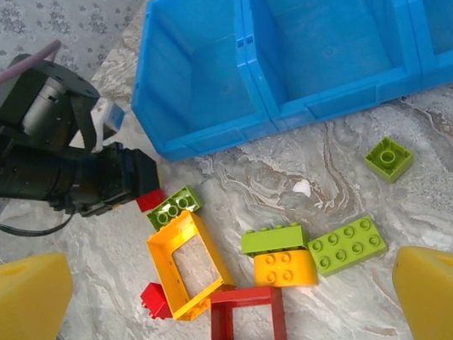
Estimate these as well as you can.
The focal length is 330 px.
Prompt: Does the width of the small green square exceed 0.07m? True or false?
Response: False.

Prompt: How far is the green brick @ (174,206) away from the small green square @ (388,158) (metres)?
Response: That's roughly 0.247m.

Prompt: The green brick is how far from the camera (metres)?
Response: I'd estimate 0.406m.

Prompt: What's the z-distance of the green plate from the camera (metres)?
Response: About 0.302m from the camera.

